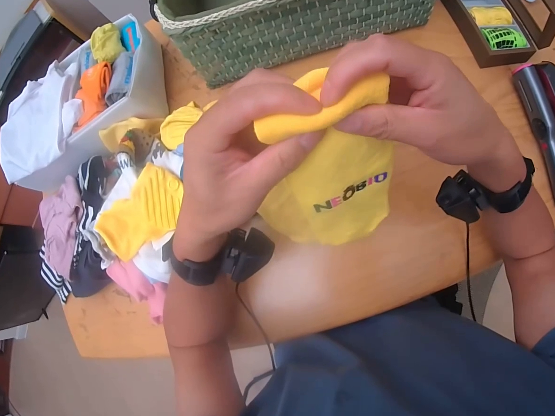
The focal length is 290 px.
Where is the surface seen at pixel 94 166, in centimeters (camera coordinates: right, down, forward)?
(-31.5, -6.3, 42.3)

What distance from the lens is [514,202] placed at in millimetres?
199

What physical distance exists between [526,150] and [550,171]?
0.06 metres

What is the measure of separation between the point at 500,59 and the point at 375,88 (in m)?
0.40

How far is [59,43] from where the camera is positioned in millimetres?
755

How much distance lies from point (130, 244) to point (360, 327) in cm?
34.0

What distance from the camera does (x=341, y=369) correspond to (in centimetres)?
27.0

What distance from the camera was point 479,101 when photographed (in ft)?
0.45

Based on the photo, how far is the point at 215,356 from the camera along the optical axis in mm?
331

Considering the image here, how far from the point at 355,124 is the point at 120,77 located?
0.37 m

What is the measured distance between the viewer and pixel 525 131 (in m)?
0.34

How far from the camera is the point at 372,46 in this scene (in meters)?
0.12

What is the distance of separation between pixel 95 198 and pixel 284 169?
0.39m

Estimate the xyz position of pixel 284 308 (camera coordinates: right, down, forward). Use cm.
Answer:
(0.9, 14.8, 41.0)

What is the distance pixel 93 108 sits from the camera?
36.7 centimetres

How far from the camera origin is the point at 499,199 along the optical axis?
20.8cm

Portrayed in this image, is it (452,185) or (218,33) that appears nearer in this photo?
(452,185)

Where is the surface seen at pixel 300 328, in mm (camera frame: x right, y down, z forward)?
(31, 182, 410)

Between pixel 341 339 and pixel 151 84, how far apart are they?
0.48m
